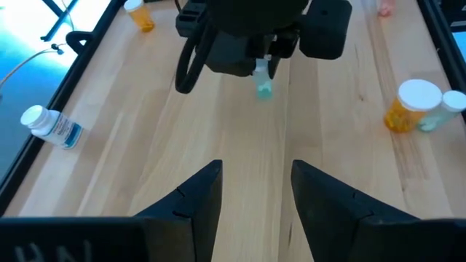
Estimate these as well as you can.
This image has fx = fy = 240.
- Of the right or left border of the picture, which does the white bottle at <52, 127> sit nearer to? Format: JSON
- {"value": "left"}
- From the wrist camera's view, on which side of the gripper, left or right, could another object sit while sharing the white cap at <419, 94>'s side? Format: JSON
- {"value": "right"}
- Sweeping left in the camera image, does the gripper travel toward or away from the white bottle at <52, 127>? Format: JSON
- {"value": "toward"}
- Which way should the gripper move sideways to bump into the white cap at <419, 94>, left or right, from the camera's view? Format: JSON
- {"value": "right"}
